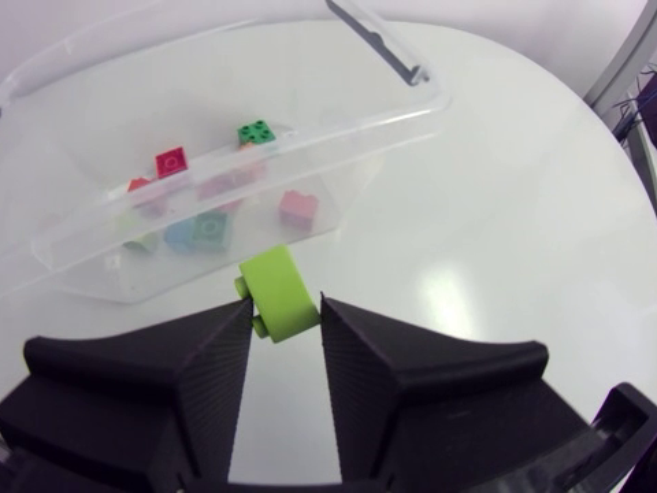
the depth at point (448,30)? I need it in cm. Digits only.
48.3

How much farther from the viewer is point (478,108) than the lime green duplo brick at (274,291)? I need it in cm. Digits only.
28.6

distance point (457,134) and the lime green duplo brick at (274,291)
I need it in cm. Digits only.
35.9

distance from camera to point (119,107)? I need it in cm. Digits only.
20.6

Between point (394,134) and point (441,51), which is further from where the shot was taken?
point (441,51)

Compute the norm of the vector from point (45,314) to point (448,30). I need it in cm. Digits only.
79.2

